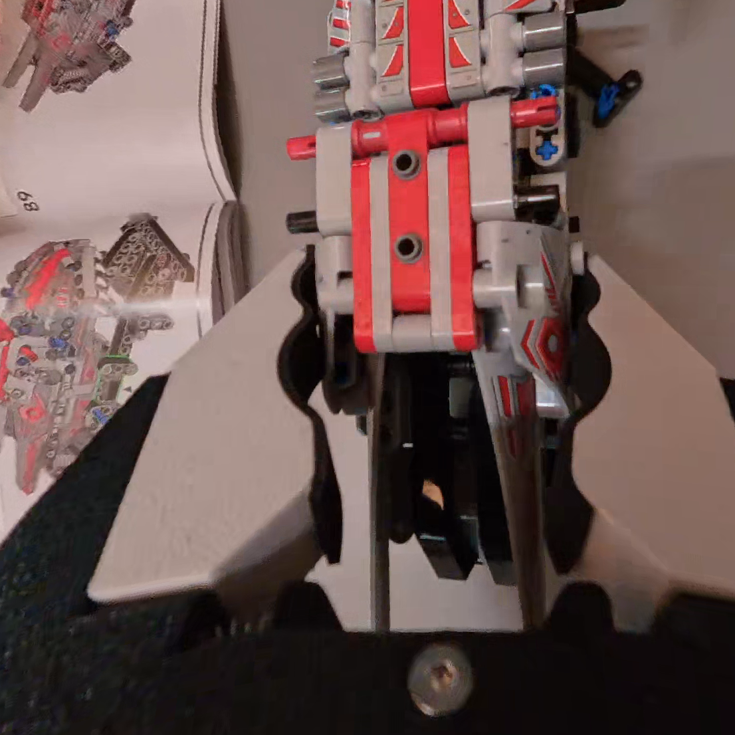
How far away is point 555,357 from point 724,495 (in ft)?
0.132

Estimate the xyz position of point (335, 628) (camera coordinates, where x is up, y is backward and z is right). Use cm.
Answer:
(-2.7, -6.2, -0.2)

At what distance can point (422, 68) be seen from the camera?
4.33 inches

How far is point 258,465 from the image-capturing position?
0.081m

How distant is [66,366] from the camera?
0.235 metres

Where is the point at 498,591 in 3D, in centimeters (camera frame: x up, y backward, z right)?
(-8.5, -21.1, 5.4)

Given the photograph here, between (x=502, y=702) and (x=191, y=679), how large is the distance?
2.9 centimetres

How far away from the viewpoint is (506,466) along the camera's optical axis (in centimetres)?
11.2

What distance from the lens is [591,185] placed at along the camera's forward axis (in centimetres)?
19.2

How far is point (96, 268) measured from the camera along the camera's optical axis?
22.4 cm

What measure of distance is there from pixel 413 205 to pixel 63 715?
0.084 m

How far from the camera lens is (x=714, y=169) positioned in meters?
0.178

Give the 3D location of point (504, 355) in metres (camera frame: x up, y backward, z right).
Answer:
(0.003, -0.107, 0.029)

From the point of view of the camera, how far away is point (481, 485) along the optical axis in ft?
0.423

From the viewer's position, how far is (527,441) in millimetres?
115
